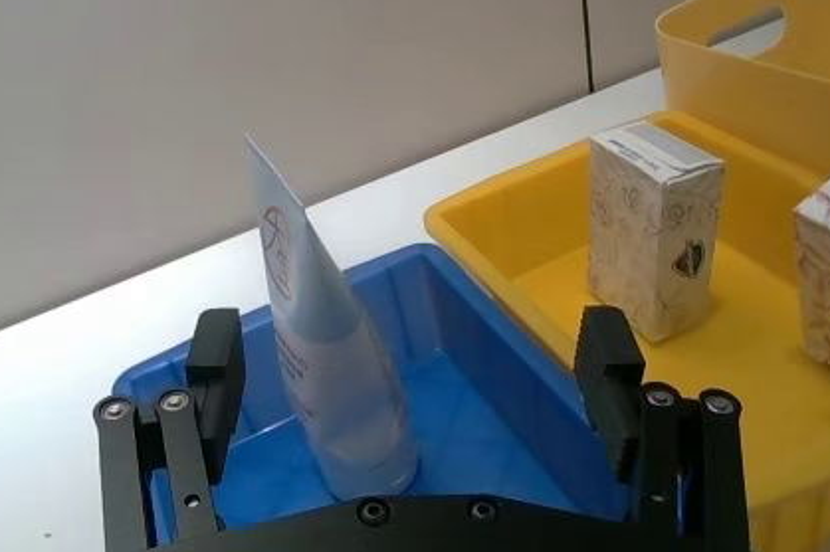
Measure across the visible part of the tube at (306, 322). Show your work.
Actual size ~ 3.2 cm
Endpoints: (275, 336), (357, 300)
Size in the image = sqrt((357 - 275)**2 + (336 - 300)**2) = 90 px
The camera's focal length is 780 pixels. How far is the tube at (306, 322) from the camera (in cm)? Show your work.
Distance from the camera = focal length * actual size / size in the image = 780 * 3.2 / 90 = 27.7 cm
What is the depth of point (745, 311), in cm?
39.1
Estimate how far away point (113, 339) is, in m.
0.480
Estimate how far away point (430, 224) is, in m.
0.397
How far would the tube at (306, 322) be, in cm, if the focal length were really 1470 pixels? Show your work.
Distance from the camera = focal length * actual size / size in the image = 1470 * 3.2 / 90 = 52.3 cm
